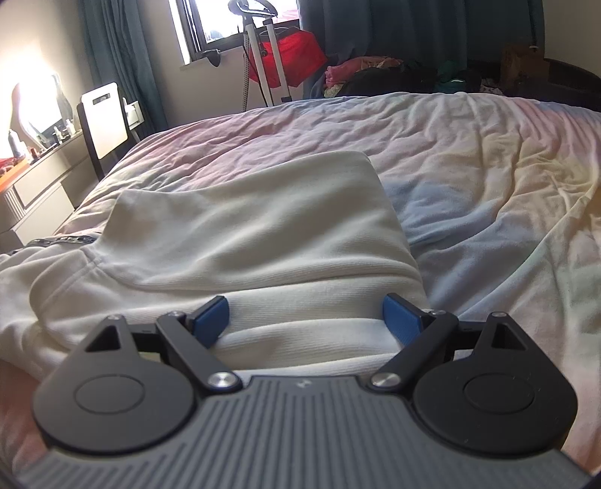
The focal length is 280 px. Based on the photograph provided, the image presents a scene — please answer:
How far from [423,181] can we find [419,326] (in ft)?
0.773

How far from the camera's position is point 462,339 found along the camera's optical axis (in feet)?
0.265

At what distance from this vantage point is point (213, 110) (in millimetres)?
1616

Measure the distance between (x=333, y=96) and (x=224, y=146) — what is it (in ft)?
2.947

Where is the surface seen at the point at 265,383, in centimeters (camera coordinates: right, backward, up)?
(-0.9, -5.6, -3.4)

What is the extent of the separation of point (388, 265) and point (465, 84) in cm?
111.4

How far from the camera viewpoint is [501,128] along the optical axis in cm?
38.7

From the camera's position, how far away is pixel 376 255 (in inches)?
7.16

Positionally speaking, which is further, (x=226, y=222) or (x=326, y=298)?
(x=226, y=222)

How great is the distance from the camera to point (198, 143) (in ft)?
1.742

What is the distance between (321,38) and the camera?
122.4 cm

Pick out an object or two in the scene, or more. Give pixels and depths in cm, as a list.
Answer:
- chair (103, 120): 105.6 cm
- red bag (293, 56): 110.8 cm
- bed (488, 169): 30.4 cm

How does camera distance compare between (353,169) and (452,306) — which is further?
(353,169)

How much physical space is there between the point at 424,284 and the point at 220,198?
19.3 cm

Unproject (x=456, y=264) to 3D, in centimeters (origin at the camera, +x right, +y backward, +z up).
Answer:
(11.6, -19.2, -2.4)

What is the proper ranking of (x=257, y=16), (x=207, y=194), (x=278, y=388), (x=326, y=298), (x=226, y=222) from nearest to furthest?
(x=278, y=388) → (x=326, y=298) → (x=226, y=222) → (x=207, y=194) → (x=257, y=16)

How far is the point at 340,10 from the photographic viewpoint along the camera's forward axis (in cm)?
111.3

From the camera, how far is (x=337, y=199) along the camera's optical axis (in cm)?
21.8
